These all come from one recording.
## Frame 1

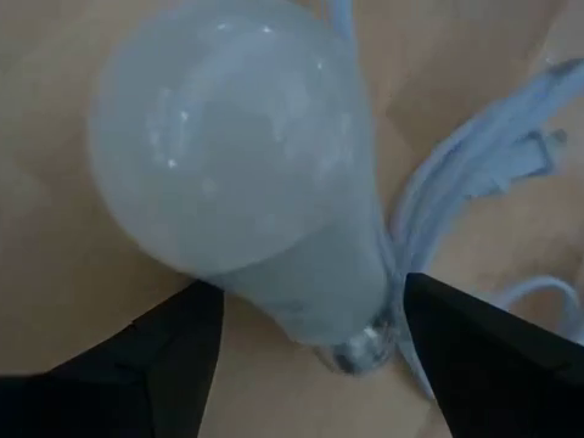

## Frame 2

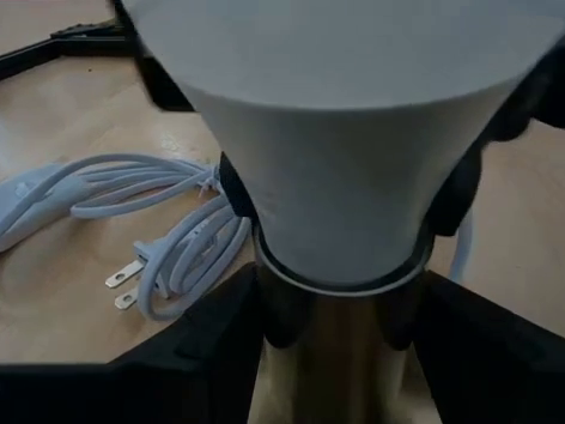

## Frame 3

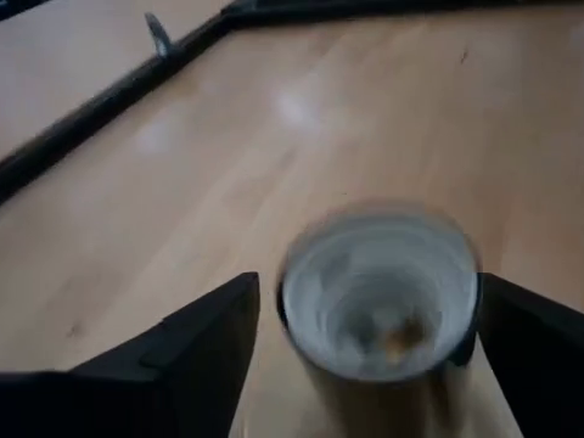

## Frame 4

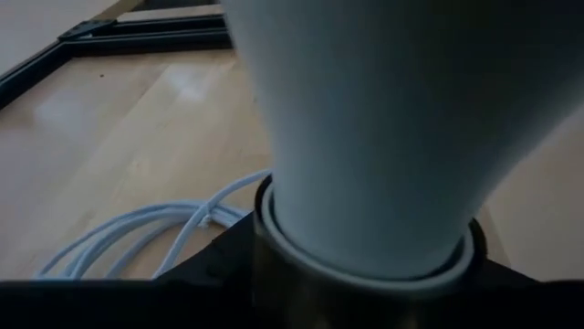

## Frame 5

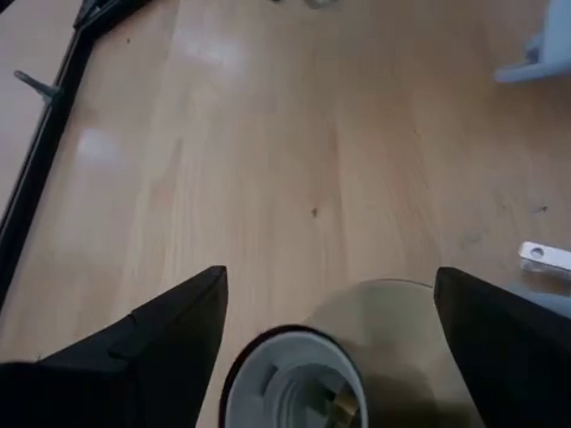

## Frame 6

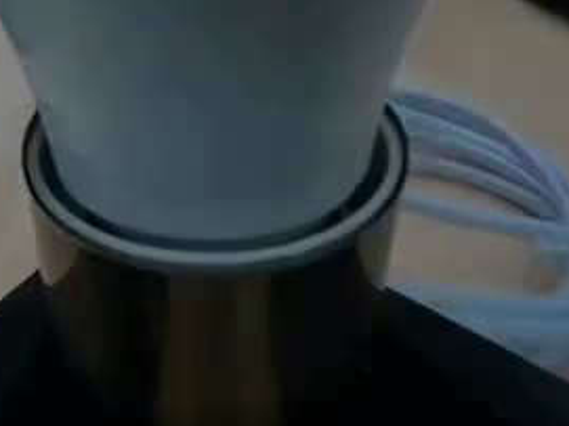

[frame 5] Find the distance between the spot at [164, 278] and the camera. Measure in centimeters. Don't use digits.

Twenty-five centimetres

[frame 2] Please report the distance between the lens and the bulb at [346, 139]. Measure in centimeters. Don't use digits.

Five centimetres

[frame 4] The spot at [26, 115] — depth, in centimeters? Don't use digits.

Thirty-one centimetres

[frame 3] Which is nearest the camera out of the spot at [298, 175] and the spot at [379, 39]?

The spot at [298, 175]

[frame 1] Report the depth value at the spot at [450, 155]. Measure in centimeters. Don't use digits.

Fifteen centimetres

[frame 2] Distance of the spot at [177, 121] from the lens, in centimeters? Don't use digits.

Thirty-one centimetres

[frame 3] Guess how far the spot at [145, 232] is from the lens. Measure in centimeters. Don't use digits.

Twenty-four centimetres

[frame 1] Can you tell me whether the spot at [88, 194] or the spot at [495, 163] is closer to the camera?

The spot at [88, 194]

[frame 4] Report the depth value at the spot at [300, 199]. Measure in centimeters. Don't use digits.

Six centimetres

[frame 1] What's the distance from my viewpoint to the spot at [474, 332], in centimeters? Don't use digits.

Seven centimetres

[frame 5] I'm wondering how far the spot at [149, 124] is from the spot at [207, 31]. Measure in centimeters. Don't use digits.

Ten centimetres

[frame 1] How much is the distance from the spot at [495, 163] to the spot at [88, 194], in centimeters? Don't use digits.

Fifteen centimetres

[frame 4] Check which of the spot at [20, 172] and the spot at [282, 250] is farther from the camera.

The spot at [20, 172]

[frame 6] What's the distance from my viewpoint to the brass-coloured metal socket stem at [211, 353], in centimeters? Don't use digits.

Seven centimetres

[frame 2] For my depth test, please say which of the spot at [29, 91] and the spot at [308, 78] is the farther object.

The spot at [29, 91]

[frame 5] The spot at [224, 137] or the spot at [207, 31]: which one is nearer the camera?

The spot at [224, 137]

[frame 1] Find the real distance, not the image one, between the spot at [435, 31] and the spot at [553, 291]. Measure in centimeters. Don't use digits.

Fourteen centimetres

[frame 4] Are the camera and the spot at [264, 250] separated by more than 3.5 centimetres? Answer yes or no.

Yes

